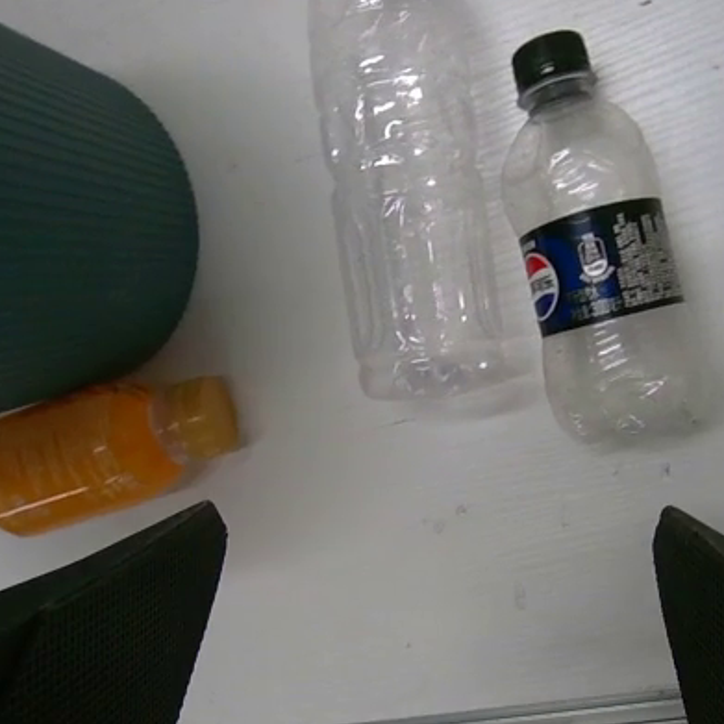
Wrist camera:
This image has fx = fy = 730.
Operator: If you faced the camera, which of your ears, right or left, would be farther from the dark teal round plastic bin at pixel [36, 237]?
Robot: Left.
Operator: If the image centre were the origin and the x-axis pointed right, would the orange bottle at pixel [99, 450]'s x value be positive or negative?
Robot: Negative.
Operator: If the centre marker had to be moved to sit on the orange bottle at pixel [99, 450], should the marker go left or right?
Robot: Left.
